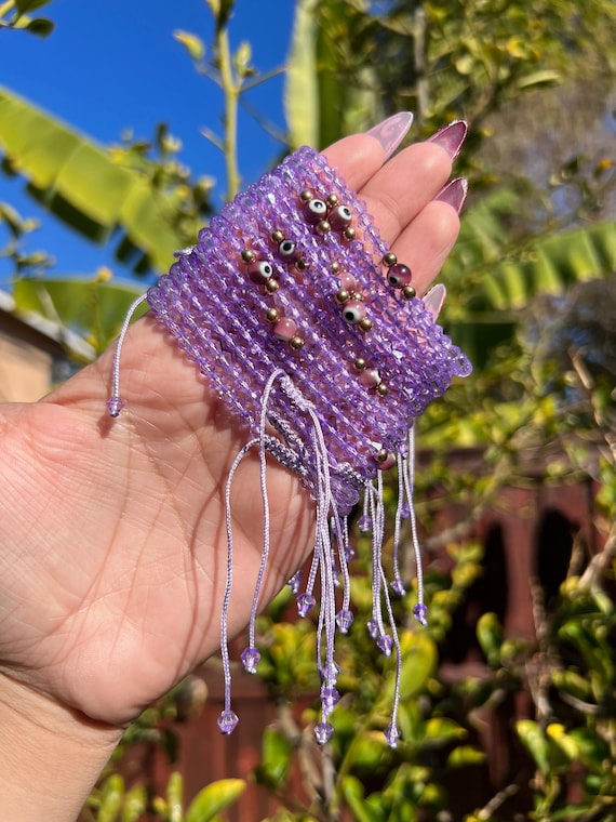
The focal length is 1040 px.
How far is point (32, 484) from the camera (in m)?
0.30
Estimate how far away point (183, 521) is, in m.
0.31
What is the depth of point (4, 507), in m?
0.30
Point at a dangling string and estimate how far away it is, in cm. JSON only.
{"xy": [227, 713], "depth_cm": 28.0}
